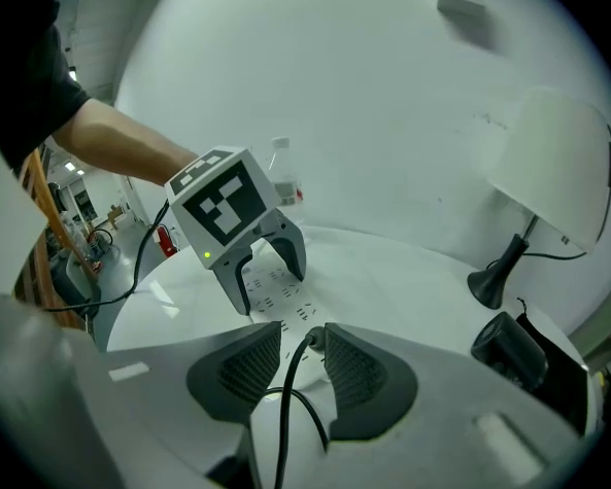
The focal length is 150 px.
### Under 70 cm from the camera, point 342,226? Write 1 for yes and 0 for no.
1

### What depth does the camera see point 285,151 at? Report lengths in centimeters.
That's 24.4 cm.

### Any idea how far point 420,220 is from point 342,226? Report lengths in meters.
Roughly 0.194 m in a straight line.

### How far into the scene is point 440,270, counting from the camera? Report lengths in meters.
Somewhere near 0.267 m.

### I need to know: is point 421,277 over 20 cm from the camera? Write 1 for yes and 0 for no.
1

